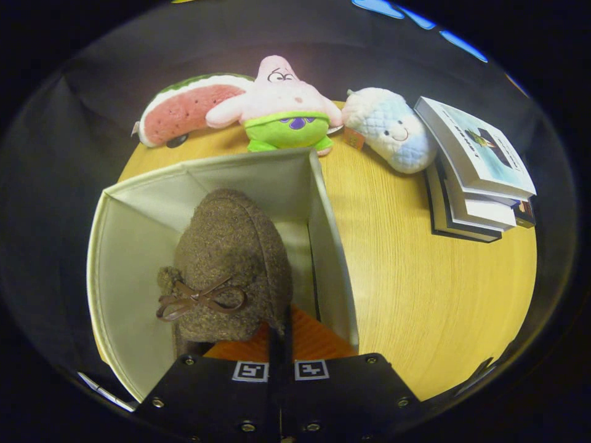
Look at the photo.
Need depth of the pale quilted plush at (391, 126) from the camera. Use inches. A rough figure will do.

10in

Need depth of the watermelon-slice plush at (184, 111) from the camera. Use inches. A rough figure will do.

11in

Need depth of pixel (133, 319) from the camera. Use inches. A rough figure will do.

5in

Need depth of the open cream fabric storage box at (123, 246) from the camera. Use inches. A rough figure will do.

6in

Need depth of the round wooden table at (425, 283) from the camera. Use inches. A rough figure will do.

10in

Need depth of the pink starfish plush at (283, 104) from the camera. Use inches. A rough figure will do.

9in

